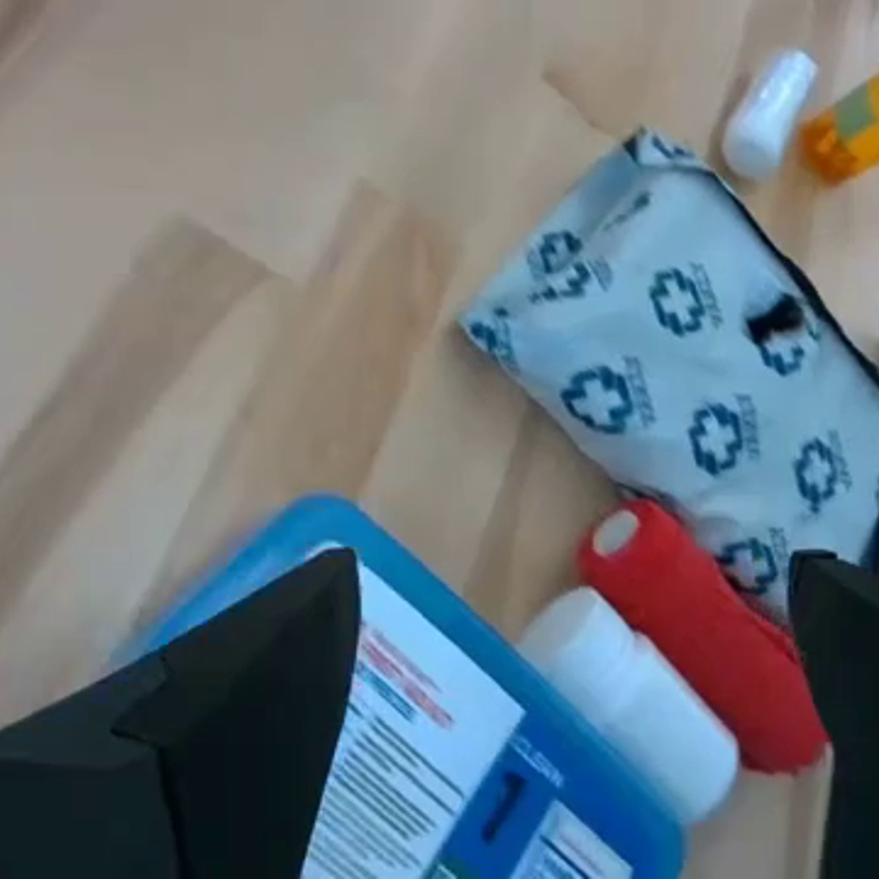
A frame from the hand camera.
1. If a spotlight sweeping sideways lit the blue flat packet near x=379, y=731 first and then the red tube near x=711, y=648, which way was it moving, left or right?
right
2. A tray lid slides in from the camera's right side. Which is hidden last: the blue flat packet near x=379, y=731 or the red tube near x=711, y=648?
the blue flat packet
